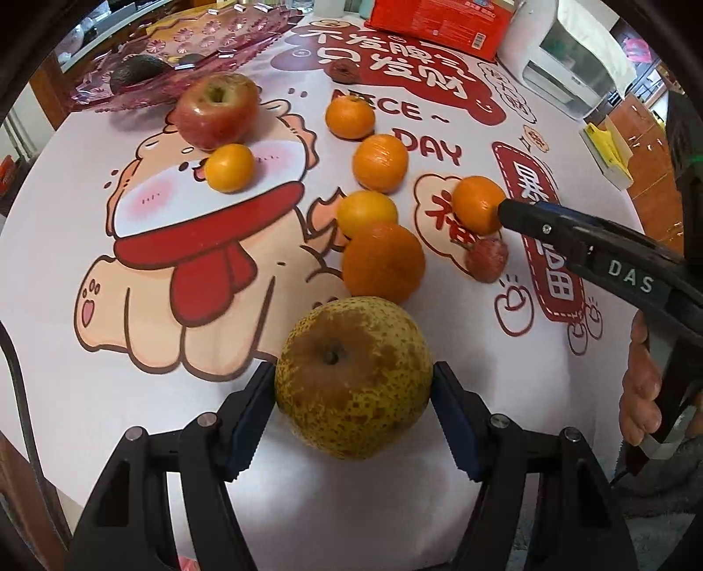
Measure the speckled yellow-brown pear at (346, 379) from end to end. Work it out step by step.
Real span: about 6.0 cm
Endpoints: (288, 420), (420, 330)
Span in pixels = sqrt((420 - 288)^2 + (420 - 330)^2) = 160 px
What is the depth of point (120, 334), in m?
0.12
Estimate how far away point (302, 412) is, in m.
0.09
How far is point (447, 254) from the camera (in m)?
0.18
